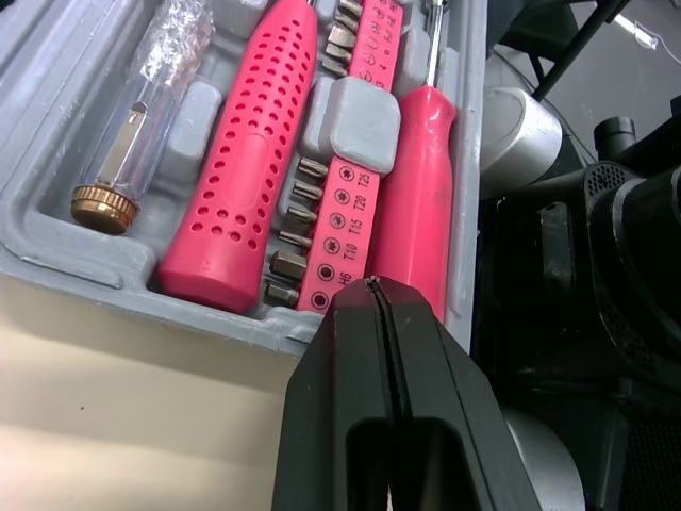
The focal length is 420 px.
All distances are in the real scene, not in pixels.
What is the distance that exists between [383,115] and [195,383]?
0.09 meters

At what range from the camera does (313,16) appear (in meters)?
0.14

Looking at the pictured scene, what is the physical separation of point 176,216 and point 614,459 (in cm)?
21.4

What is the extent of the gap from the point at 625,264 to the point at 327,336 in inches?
6.80

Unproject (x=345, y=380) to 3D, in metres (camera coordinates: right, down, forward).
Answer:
(0.001, 0.018, 0.060)

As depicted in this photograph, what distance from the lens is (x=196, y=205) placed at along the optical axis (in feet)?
0.32

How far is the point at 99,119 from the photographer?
10.0 cm

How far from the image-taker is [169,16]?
11.3cm

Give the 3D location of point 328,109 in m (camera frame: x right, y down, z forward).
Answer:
(-0.003, -0.043, 0.125)

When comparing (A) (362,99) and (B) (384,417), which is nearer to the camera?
(B) (384,417)

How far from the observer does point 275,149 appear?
109 millimetres

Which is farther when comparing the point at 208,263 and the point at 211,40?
the point at 211,40

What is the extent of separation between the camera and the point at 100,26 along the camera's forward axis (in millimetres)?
104

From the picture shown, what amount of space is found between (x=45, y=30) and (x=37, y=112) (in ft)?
0.07

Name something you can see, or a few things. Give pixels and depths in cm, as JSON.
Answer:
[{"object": "red screwdriver", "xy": [420, 201], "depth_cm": 11.9}, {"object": "bit holder", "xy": [341, 201], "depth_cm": 11.4}]

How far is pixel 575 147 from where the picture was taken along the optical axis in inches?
11.62

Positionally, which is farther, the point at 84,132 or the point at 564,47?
the point at 564,47

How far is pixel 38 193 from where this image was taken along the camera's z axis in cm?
8.7
